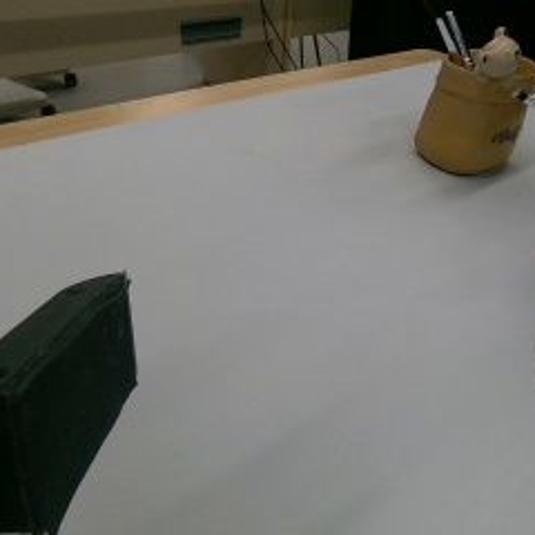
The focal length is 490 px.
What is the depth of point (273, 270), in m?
0.285
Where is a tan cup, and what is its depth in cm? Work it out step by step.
Pixel: (471, 119)
Endpoints: (430, 94), (520, 127)
Size in the image = √((520 − 430)² + (127 − 94)²) = 96 px
Physical size ≈ 7.3 cm
Depth = focal length × physical size ÷ size in the image = 490 × 7.3 ÷ 96 = 37.3 cm
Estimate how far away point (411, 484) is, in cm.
19.1
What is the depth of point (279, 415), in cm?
21.1
